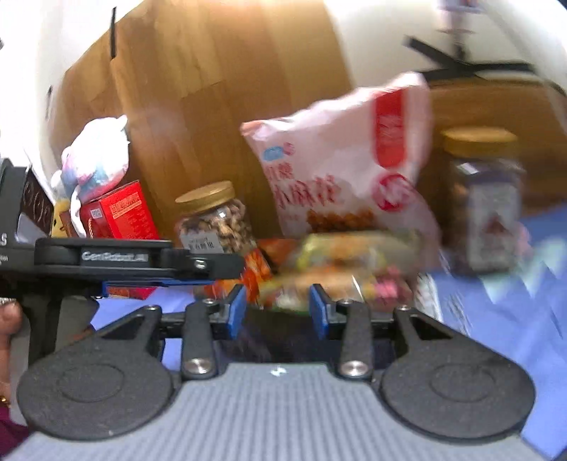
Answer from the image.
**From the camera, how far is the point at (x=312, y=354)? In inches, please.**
about 7.5 inches

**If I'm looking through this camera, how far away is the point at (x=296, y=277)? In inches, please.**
about 10.5 inches

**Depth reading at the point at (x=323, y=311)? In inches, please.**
about 3.9 inches

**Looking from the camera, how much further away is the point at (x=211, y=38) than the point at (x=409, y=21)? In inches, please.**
about 3.1 inches

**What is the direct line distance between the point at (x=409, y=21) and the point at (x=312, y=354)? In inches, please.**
about 16.0 inches

